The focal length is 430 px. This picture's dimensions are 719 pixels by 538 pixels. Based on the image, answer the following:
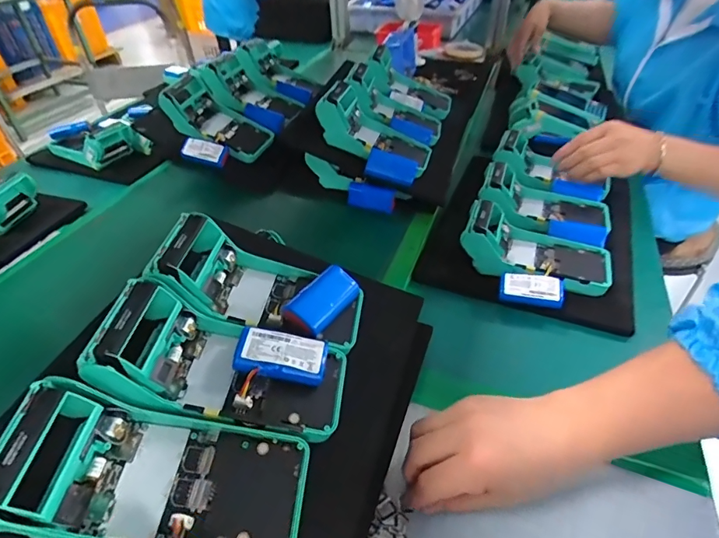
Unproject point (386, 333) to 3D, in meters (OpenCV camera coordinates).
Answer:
(0.026, 0.061, 0.415)

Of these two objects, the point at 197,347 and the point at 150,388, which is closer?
the point at 150,388

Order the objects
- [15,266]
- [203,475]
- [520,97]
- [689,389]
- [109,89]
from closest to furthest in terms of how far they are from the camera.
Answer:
[203,475]
[689,389]
[15,266]
[520,97]
[109,89]

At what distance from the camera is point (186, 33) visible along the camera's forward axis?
6.898 ft

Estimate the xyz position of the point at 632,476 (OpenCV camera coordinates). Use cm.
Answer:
(21.6, 16.4, 34.4)

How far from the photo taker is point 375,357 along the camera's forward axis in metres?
0.399

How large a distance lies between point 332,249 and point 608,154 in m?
0.417

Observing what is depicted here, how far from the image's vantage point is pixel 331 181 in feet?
2.145

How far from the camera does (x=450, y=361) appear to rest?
1.472 ft

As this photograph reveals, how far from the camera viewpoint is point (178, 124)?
691mm

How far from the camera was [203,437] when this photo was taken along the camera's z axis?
11.51 inches

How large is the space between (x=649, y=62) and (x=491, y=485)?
80.1 centimetres

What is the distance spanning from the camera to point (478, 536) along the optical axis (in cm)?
31.7

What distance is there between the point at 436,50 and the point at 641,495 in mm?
1096

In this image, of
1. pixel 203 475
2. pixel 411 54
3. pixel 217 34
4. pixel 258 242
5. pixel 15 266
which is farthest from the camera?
pixel 217 34

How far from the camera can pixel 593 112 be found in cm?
83.1

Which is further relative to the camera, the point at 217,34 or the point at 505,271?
the point at 217,34

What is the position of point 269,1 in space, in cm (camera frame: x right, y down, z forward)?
(-26.4, -78.6, 127.8)

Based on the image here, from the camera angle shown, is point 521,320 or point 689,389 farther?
point 521,320

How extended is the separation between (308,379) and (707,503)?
1.045 feet

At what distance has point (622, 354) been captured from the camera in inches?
17.56

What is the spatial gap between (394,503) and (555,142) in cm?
67.5

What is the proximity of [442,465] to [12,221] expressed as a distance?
0.657 m
